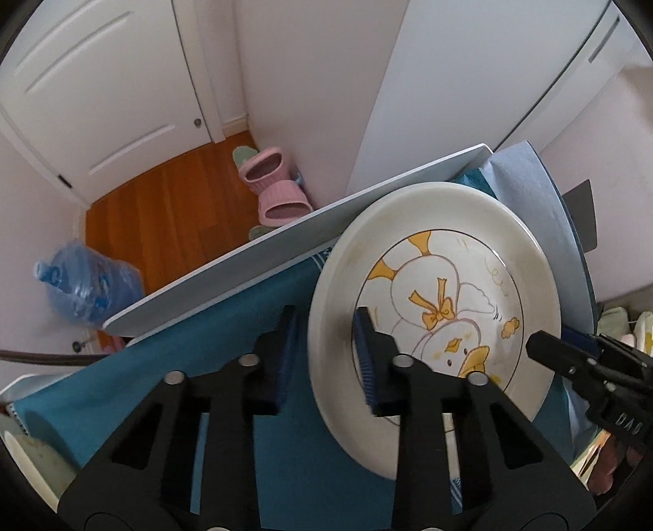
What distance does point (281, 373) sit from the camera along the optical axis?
2.90 inches

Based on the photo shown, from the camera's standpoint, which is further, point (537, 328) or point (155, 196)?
point (155, 196)

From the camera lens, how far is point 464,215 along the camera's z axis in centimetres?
15.1

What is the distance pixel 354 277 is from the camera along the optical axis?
0.137m

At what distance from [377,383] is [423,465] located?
0.103 feet

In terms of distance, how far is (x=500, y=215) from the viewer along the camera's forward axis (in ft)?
0.471

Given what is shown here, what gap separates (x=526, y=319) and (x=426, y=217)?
11.4 centimetres

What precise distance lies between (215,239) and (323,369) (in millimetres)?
963

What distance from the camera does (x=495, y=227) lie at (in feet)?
0.491

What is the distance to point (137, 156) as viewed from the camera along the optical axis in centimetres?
81.2

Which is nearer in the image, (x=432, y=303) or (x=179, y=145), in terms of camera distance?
(x=432, y=303)

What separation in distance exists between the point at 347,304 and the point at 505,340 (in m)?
0.124

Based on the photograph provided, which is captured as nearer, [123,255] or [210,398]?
[210,398]

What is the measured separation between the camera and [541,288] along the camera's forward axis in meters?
0.134

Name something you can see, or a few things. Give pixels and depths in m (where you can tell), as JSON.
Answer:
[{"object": "white door", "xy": [102, 82]}, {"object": "blue-clothed table", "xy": [229, 335]}, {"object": "blue water bottle", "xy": [82, 282]}, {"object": "yellow duck drawing", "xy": [445, 294], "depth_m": 0.148}]

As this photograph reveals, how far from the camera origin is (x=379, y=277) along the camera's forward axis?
0.478ft

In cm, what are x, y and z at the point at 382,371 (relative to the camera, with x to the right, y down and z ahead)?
(1.8, 3.5, 7.3)

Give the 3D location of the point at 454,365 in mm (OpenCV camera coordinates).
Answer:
(80, 66, 133)
